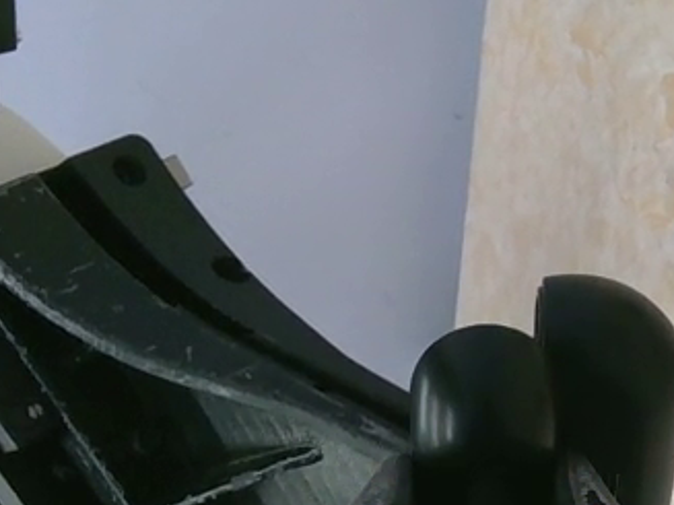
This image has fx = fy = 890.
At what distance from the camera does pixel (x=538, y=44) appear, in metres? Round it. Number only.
0.56

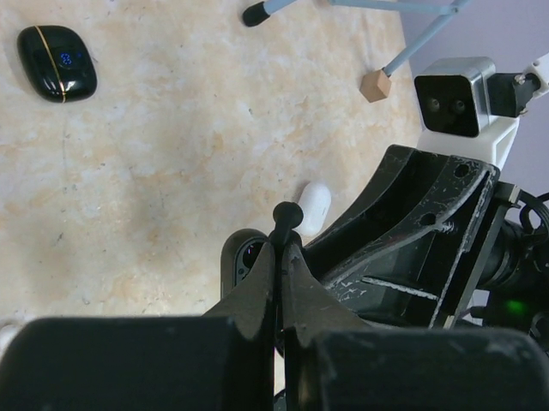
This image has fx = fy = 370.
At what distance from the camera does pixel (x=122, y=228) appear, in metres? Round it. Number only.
0.31

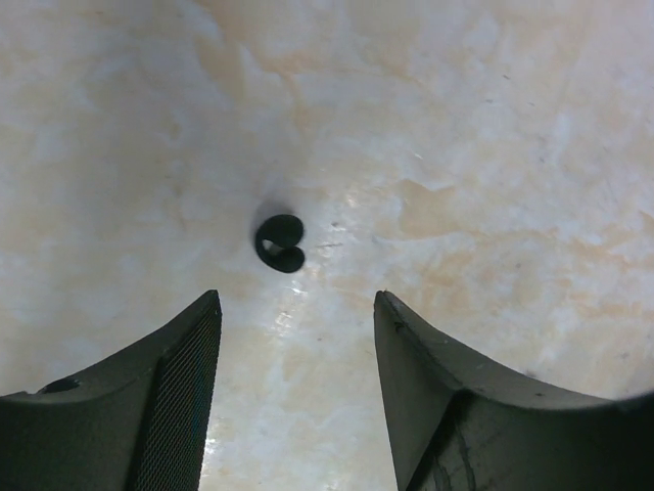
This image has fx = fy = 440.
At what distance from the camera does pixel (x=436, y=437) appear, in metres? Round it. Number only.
0.08

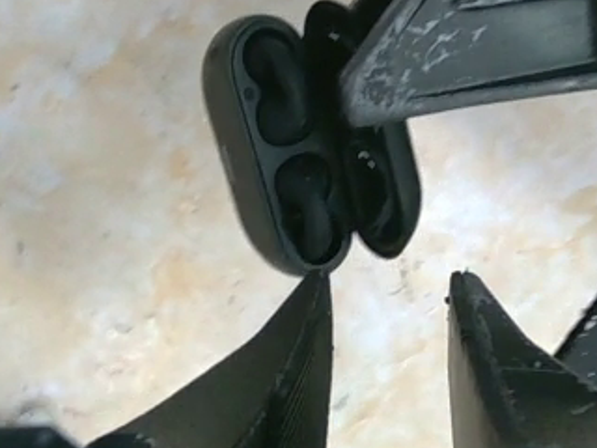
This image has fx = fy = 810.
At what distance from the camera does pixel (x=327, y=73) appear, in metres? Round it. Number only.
0.20

